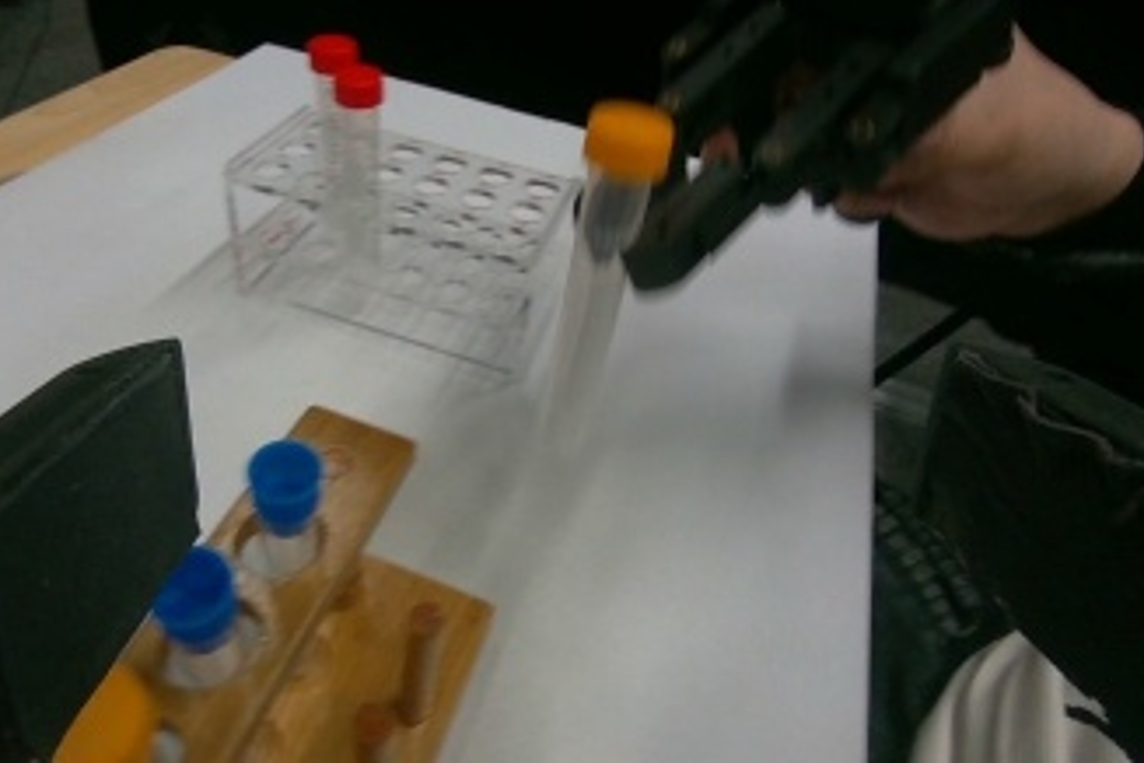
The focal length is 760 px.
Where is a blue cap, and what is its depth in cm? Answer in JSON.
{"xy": [285, 470], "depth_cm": 16.5}
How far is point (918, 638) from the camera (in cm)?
34.7
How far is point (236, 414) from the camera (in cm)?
33.4
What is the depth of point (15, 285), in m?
0.38
